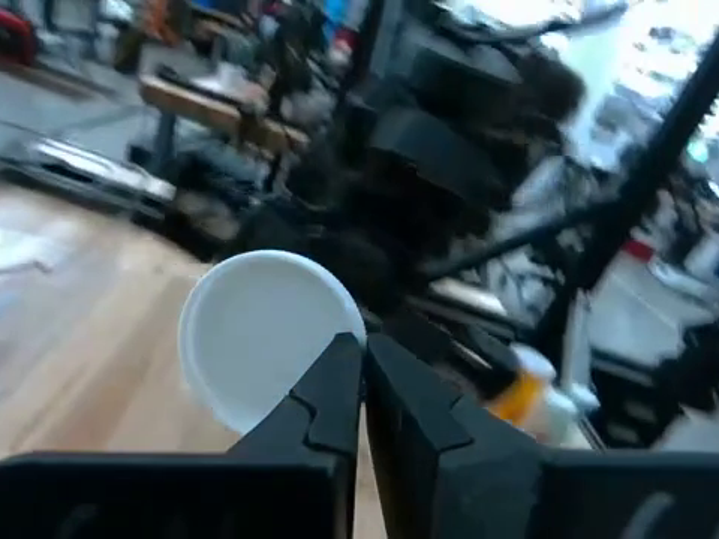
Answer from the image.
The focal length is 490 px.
sensor-to-round white cap at <268, 337> distance ... 0.111 m.
